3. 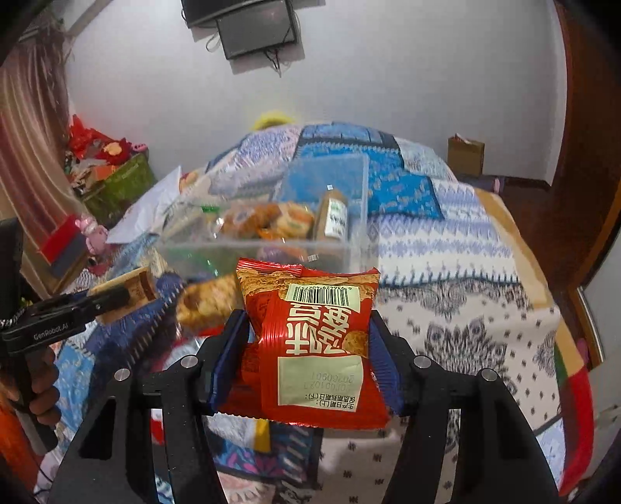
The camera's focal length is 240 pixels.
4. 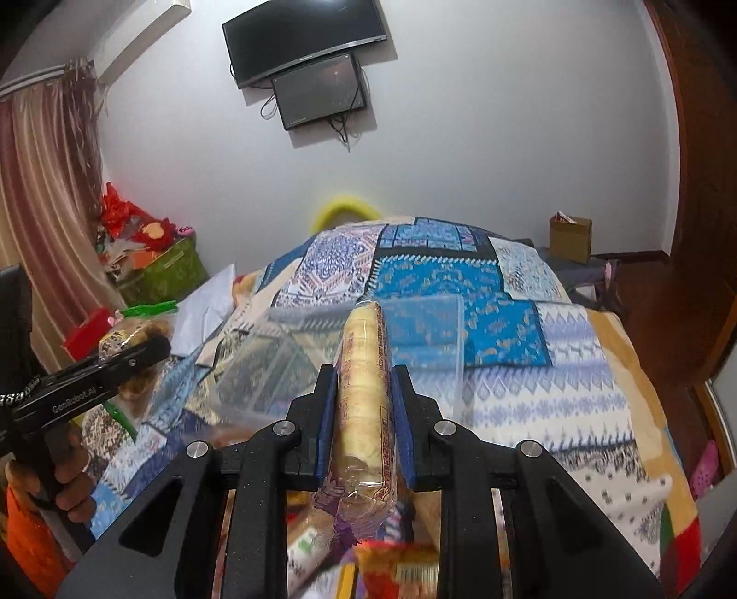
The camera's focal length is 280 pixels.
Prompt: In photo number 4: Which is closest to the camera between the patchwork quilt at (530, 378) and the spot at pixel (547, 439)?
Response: Pretty sure it's the spot at pixel (547, 439).

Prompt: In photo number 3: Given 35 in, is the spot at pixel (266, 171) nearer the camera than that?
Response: yes

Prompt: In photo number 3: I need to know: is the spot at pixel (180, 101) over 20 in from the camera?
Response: yes

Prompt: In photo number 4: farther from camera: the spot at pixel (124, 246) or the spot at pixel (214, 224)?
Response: The spot at pixel (214, 224), I'd say.

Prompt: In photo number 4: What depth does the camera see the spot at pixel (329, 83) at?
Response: Maybe 36.9 in.

